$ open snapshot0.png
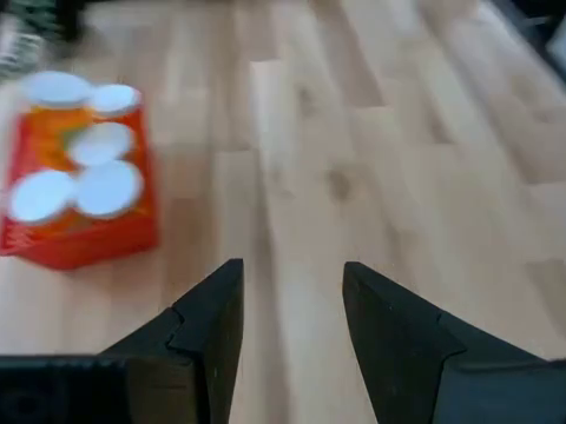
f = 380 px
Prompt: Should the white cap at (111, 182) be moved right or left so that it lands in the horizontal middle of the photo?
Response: right

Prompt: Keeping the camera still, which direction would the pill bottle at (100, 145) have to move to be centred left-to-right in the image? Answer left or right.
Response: right

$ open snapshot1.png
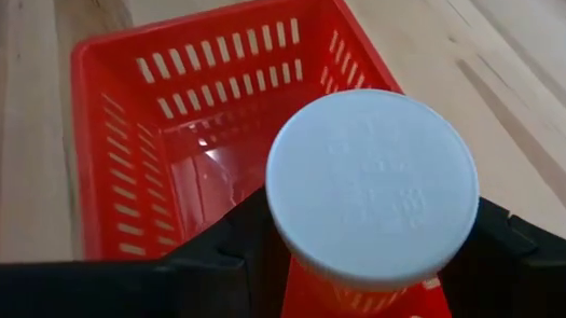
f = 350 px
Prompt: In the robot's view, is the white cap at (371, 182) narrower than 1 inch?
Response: nope

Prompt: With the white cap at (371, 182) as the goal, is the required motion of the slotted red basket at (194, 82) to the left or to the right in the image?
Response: right

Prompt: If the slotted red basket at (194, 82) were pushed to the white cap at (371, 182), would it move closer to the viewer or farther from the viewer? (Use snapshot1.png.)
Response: closer

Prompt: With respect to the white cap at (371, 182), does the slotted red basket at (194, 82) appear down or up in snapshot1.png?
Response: up

